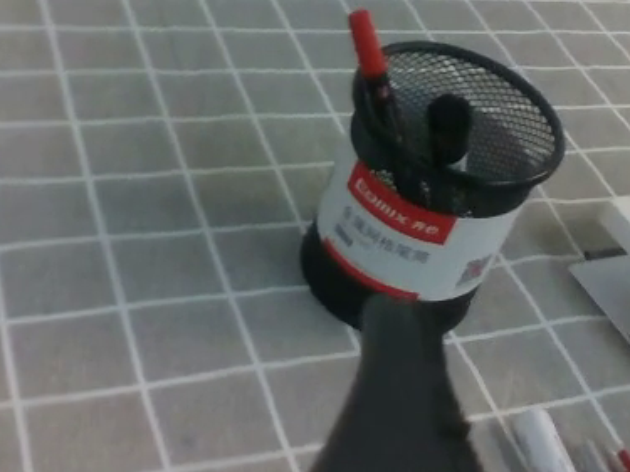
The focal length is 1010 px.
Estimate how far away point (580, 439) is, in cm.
43.1
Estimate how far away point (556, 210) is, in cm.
54.1
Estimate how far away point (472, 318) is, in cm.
47.1
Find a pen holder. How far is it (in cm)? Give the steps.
Pixel: (442, 178)
Endpoints: (336, 163), (523, 203)
Apparent size = √((523 - 336)² + (203 - 163)²) = 191 px
Physical size ≈ 7.9 cm
Depth = focal length · physical size / apparent size = 1010 · 7.9 / 191 = 41.8 cm
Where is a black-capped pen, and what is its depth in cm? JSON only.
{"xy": [449, 125], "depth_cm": 40.1}
